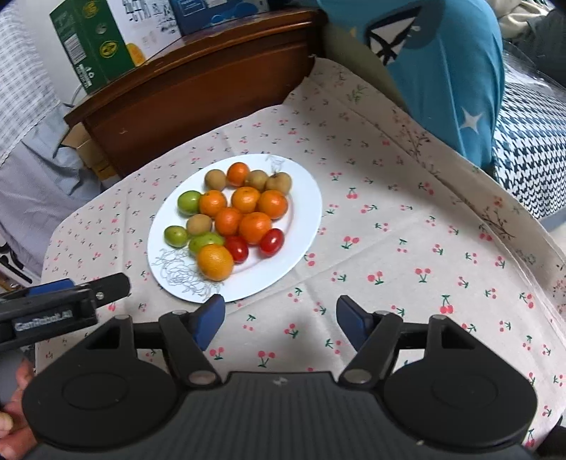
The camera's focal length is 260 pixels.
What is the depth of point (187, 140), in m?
0.457
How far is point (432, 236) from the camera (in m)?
0.223
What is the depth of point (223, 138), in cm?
40.2
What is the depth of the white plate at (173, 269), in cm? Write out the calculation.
Physical size ≈ 20.1 cm
Opposite edges: (152, 273), (316, 182)
Size in pixels = √((316 − 152)² + (273 − 182)²) = 188 px
Distance from the camera = focal length × physical size ÷ size in pixels = 260 × 20.1 ÷ 188 = 27.8 cm
